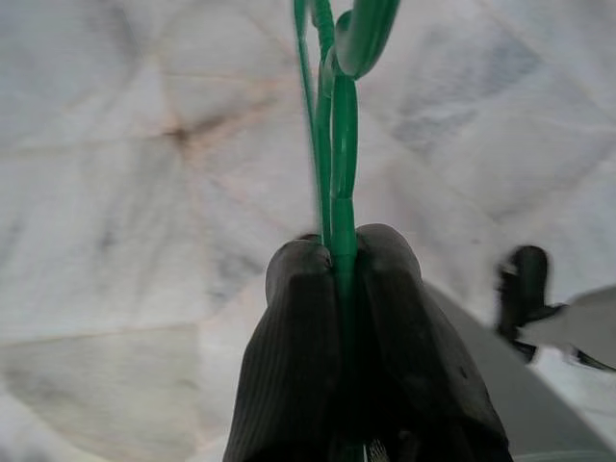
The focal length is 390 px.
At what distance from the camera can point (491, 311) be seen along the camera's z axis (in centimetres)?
64.1

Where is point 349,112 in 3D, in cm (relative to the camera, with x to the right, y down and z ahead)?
(0.8, -2.4, 8.1)

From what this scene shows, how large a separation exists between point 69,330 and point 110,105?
37.2cm

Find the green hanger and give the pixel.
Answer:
(337, 144)

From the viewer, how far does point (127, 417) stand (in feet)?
2.12

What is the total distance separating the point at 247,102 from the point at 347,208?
58.3 centimetres

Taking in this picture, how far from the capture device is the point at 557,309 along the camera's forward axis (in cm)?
50.0

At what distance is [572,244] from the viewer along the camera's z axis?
25.05 inches

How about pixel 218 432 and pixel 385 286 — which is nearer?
pixel 385 286

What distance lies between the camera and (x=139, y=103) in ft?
2.04

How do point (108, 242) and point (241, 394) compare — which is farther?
point (108, 242)

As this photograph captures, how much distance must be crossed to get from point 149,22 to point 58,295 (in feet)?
1.52

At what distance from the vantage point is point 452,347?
0.207ft

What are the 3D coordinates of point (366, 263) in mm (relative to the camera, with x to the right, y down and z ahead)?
(10, 6, 75)

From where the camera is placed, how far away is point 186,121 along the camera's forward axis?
623 millimetres

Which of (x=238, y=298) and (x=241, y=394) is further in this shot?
(x=238, y=298)

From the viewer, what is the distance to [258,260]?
631 mm

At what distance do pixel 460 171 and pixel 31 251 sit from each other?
707 millimetres
